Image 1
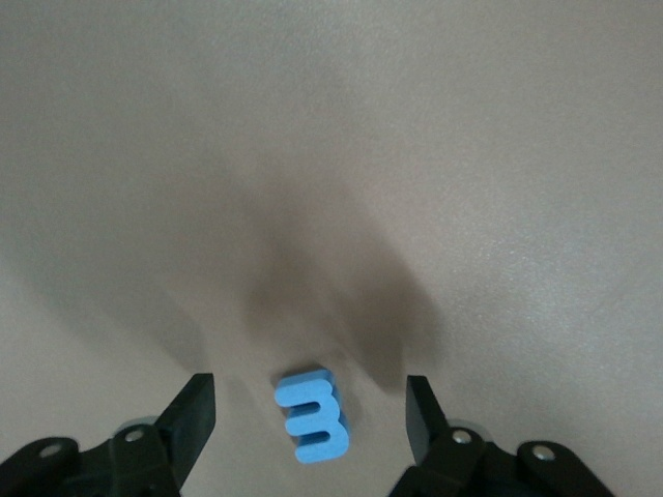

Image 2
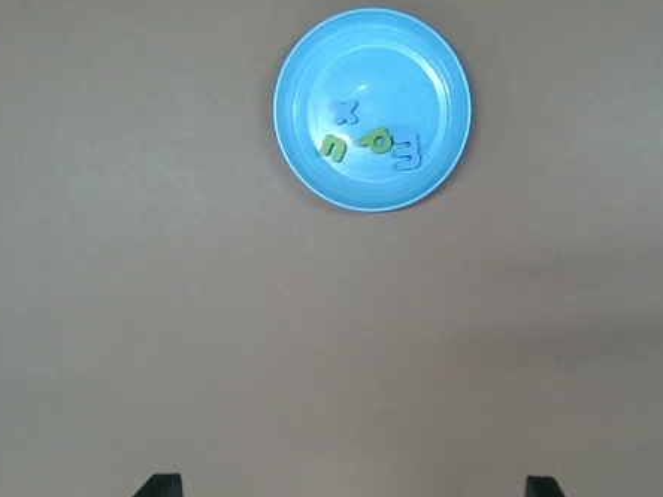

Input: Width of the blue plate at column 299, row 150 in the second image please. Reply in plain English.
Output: 19.9 centimetres wide.
